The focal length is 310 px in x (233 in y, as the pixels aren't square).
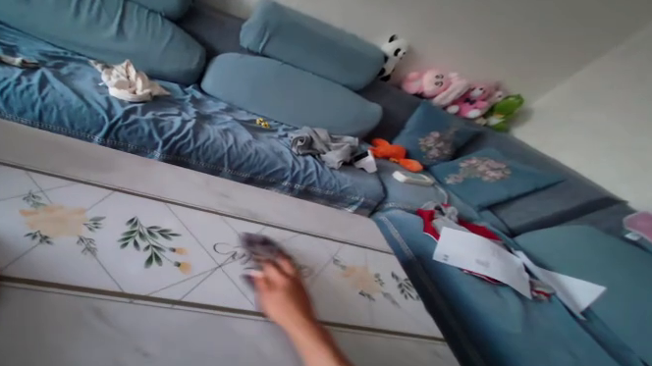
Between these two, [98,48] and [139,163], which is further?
[98,48]

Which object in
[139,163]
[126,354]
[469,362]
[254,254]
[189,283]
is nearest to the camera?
[126,354]

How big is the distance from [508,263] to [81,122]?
4.919 feet

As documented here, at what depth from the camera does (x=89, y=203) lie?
0.43 meters

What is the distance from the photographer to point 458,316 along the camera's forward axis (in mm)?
951

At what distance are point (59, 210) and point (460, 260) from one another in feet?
3.82

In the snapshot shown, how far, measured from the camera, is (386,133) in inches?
73.73

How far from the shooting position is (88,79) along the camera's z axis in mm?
910

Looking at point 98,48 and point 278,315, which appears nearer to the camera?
point 278,315

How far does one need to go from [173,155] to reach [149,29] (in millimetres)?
684

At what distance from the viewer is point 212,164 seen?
3.299 feet

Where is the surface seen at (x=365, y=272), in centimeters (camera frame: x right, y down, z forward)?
(8.6, 26.2, 70.5)

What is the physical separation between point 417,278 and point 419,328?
456 mm

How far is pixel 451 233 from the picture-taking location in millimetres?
1257

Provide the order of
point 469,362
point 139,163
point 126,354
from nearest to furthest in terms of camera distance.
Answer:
point 126,354, point 139,163, point 469,362

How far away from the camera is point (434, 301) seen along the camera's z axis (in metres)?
1.01

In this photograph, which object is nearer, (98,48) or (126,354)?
(126,354)

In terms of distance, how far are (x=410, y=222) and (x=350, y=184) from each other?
28.3 centimetres

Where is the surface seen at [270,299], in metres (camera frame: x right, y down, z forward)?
(-0.078, 0.236, 0.445)

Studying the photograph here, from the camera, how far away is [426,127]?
1.90m

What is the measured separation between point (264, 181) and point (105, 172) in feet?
2.05

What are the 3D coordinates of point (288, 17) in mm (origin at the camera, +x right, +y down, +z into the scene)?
(-164, -835, 1347)

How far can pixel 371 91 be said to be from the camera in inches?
69.46
